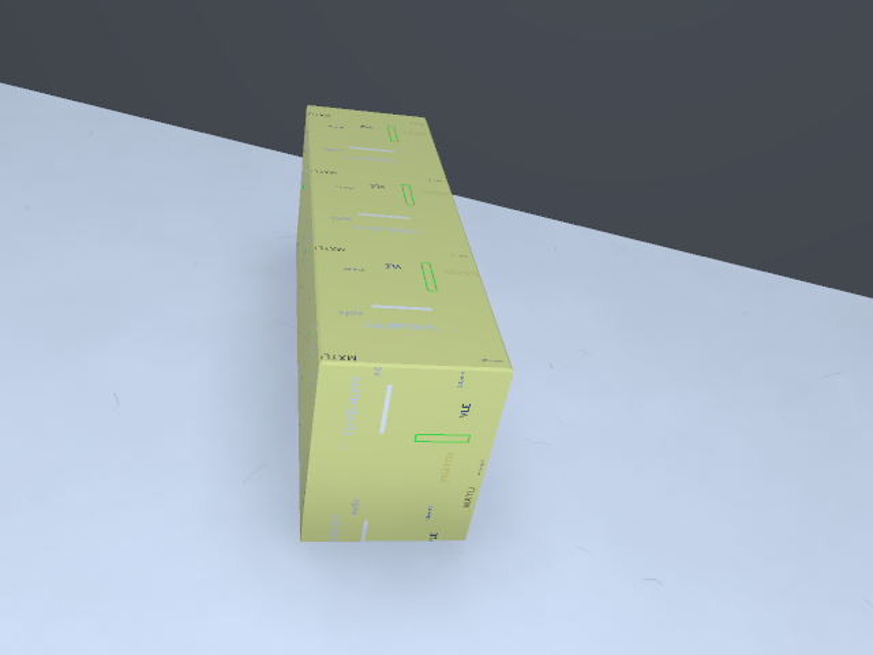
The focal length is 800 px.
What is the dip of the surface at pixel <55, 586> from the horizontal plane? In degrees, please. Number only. 0
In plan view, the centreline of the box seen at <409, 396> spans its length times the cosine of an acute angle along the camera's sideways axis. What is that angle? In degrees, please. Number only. 81
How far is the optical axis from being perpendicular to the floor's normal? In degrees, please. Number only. 35
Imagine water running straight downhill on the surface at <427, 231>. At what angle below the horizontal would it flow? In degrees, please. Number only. 0
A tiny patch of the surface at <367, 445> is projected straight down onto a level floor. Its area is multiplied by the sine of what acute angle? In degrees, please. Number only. 0
